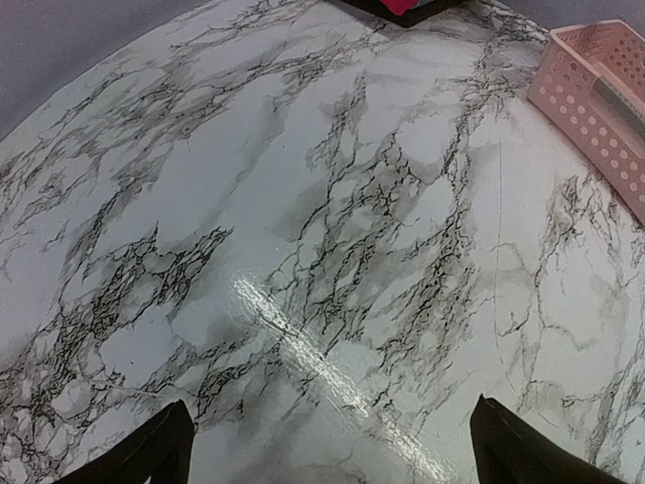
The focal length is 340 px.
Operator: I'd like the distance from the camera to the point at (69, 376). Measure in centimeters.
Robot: Approximately 17.4 centimetres.
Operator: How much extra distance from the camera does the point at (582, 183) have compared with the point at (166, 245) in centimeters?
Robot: Approximately 3.9 centimetres.
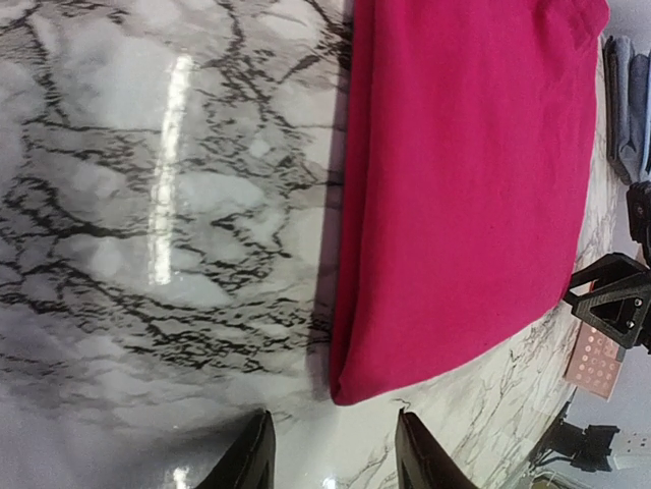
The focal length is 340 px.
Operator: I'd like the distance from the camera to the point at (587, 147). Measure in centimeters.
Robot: Approximately 22.6 centimetres.
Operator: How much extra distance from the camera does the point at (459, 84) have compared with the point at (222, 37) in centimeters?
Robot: Approximately 4.4 centimetres.
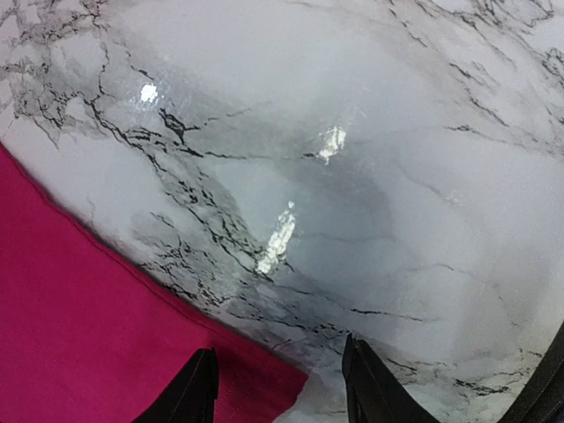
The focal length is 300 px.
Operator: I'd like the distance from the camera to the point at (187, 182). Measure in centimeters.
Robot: Approximately 10.0 centimetres.
